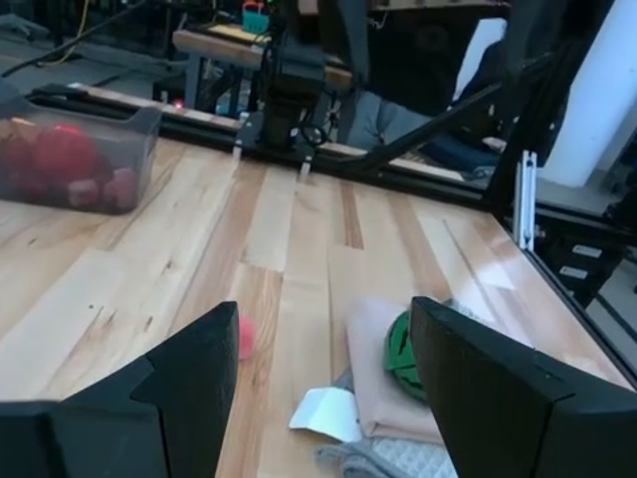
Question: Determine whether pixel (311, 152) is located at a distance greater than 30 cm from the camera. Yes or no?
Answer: yes

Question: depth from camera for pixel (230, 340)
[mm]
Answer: Looks like 90 mm.

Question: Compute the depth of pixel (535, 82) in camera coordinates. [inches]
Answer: Close to 25.0 in.

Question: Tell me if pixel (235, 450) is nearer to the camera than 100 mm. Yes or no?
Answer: no

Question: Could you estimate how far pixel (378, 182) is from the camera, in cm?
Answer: Close to 69.1 cm.

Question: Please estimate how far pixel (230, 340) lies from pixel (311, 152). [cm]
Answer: Around 60.4 cm, point to point.

